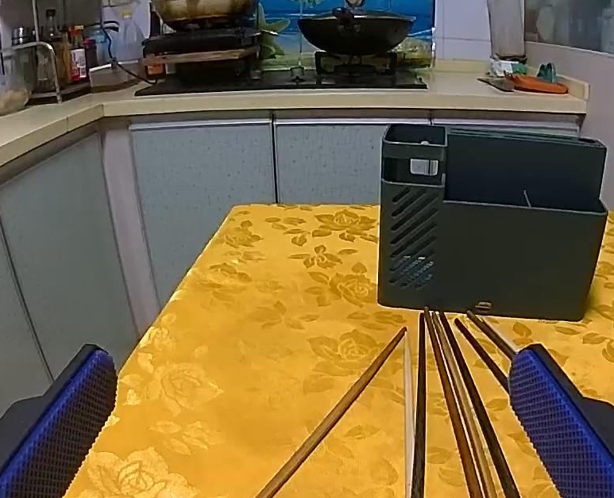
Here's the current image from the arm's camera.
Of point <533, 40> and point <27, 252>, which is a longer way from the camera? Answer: point <533, 40>
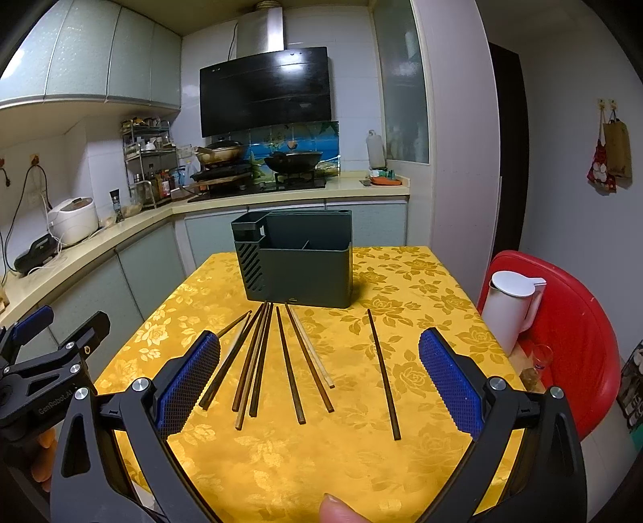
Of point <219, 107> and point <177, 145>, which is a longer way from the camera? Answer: point <177, 145>
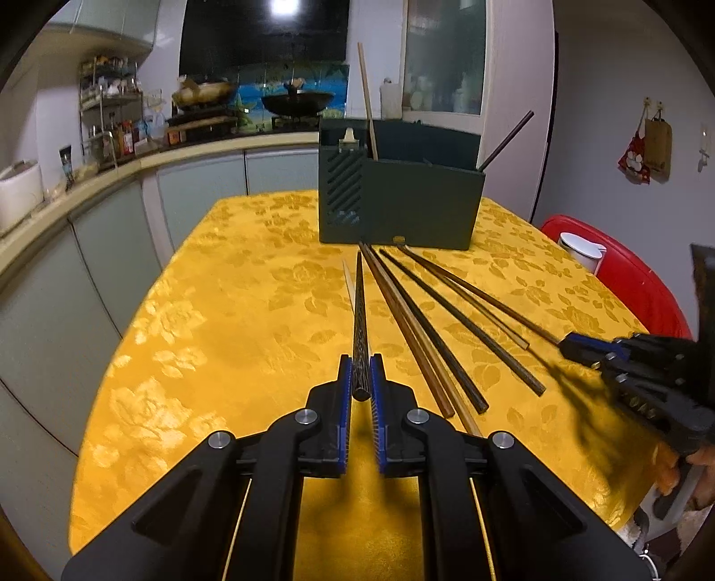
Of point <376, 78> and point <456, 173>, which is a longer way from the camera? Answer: point <376, 78>
